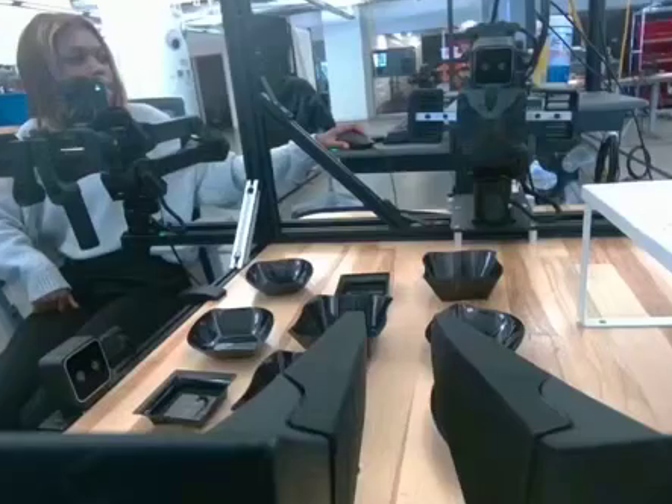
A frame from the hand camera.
### In a horizontally flipped print of this photo, which half, left or right, should you tell a friend to check for the small black dish at 228,331?
Right.

### Which way should the small black dish at 228,331 slide to reach the farther side edge of the photo, left or right?
Right.

